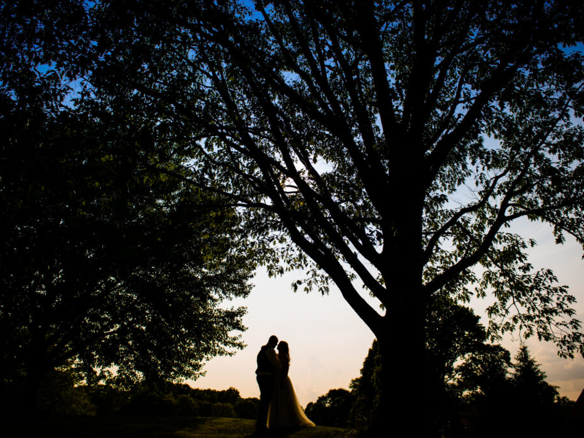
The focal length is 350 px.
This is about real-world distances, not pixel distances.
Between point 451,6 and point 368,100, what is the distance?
375cm

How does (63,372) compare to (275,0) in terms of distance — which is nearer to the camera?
(275,0)

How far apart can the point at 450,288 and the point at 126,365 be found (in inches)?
707

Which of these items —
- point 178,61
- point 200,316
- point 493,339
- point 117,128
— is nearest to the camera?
point 117,128

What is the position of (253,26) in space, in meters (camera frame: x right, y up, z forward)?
(-1.13, 5.68, 10.26)

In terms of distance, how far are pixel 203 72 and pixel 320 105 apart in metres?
3.69

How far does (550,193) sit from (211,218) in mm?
10030

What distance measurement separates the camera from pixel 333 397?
47.5 metres

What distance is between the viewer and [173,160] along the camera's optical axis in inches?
447

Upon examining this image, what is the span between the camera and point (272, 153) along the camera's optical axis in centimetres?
1197

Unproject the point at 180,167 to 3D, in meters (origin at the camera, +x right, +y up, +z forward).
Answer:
(-3.64, 1.67, 11.38)

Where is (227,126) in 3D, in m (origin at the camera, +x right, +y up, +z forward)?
(-2.00, 2.89, 10.85)

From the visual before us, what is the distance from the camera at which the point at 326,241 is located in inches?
512

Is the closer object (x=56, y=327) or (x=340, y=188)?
(x=340, y=188)

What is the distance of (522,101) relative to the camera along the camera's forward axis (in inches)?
364

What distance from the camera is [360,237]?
8.89 metres

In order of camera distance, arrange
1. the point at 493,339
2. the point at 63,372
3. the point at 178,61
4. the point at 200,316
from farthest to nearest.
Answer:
the point at 63,372, the point at 200,316, the point at 493,339, the point at 178,61

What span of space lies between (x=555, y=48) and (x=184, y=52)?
32.9ft

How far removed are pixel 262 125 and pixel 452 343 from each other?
23390 mm

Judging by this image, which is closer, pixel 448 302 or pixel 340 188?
pixel 340 188

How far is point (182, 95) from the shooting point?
32.2ft

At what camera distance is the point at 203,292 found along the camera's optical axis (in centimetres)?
1997

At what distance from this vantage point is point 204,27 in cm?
951
